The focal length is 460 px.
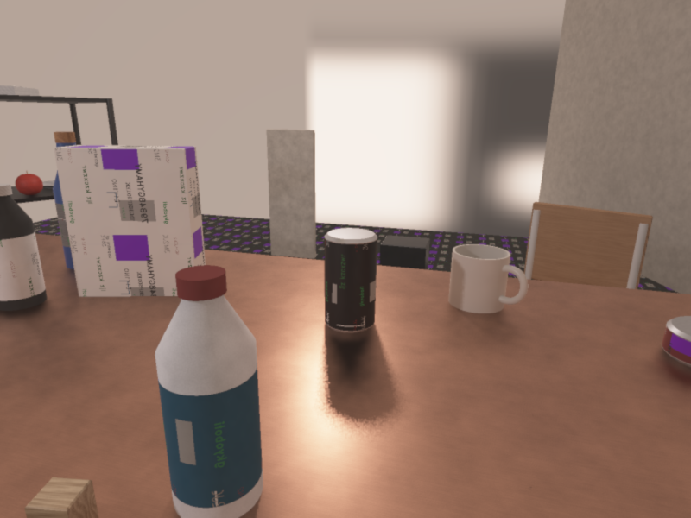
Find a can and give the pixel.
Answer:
(350, 279)

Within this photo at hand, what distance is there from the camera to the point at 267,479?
34.5cm

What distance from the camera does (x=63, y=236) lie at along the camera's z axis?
2.606 ft

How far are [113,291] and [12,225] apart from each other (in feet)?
0.50

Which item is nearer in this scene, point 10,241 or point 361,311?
point 361,311

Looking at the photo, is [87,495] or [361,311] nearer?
[87,495]

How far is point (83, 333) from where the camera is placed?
57.1 centimetres

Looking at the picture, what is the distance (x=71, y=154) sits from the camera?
625mm

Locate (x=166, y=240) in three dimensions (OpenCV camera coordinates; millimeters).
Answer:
(-258, -27, 665)

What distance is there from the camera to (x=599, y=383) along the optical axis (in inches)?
18.73

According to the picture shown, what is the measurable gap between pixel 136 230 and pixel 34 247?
0.454 feet

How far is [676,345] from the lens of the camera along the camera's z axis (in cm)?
51.8

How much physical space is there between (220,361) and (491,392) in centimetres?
29.4

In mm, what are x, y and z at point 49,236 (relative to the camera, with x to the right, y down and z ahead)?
(-653, -49, 1017)

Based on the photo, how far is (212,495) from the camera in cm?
29.8

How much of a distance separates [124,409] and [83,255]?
33.2 cm

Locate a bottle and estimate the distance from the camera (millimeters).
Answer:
(210, 401), 279 millimeters

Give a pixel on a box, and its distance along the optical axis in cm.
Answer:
(130,217), 65.3 cm

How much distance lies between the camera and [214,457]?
0.29 m

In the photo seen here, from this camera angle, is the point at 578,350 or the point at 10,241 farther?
the point at 10,241

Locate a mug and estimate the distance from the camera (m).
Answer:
(483, 279), 0.630 m
